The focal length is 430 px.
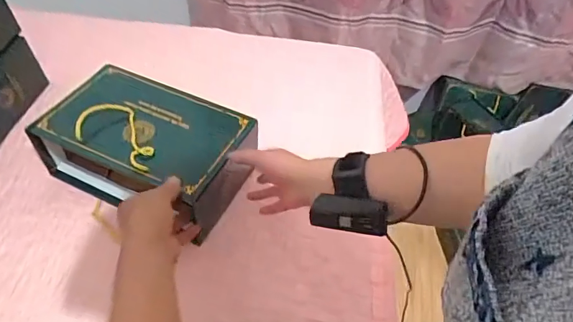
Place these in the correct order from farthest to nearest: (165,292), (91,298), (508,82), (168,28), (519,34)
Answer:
1. (508,82)
2. (519,34)
3. (168,28)
4. (91,298)
5. (165,292)

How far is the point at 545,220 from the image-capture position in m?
0.20

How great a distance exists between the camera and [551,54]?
1.36m

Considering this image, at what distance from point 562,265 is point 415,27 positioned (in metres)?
1.29

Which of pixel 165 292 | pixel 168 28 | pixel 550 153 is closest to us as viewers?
pixel 550 153

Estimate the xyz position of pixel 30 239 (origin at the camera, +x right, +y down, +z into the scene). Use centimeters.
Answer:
(-35.8, 10.9, 59.9)

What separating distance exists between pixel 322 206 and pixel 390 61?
119.5 cm

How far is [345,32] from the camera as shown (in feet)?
4.56

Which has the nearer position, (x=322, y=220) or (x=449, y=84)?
(x=322, y=220)

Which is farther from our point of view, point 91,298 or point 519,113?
point 519,113

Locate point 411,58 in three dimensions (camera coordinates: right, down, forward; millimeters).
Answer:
(428, -352, 1467)

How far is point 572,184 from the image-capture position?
0.627 feet

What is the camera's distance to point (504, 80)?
1447mm

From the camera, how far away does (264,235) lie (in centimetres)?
60.9

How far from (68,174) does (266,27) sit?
0.91 metres

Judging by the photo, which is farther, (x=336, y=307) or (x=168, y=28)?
(x=168, y=28)

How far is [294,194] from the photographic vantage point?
0.49m

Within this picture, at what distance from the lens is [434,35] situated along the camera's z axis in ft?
4.53

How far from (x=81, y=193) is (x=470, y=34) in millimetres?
1181

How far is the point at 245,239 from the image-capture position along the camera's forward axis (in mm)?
602

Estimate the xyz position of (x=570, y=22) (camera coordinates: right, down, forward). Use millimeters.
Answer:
(793, -388, 1199)

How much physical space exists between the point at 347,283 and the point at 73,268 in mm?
372

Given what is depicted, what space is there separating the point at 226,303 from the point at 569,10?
3.953 feet
